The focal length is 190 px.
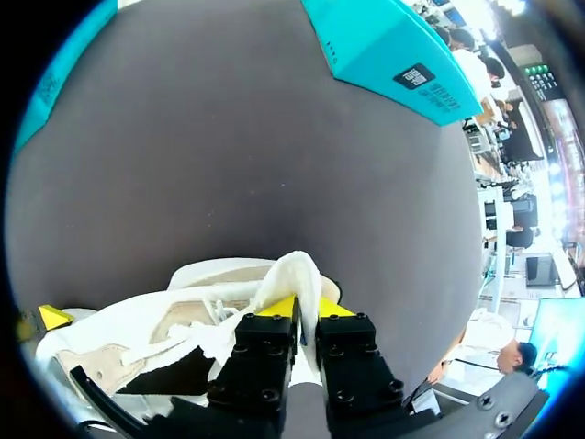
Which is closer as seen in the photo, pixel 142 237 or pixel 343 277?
pixel 142 237

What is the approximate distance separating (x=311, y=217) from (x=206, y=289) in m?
0.110

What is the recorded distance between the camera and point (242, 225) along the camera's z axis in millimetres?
153

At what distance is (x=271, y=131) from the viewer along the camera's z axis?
167 millimetres

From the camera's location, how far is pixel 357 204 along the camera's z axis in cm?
20.1

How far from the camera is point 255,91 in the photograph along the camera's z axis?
163mm

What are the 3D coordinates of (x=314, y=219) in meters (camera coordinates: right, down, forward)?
(0.020, 0.000, 0.179)

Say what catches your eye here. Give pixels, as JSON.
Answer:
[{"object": "white tongue", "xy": [294, 270]}]

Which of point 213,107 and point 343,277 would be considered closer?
point 213,107

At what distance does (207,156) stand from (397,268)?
25.2cm

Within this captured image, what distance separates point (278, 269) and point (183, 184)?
10.2cm

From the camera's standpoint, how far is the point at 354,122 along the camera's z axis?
0.211 meters

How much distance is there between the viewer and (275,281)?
0.351 ft

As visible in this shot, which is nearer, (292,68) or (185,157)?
(185,157)

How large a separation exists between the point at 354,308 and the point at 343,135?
7.69 inches

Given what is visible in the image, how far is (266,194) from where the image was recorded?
16.2 cm

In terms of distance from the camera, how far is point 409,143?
25.9 centimetres

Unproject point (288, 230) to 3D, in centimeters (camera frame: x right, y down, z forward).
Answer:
(-0.3, 1.0, 16.8)
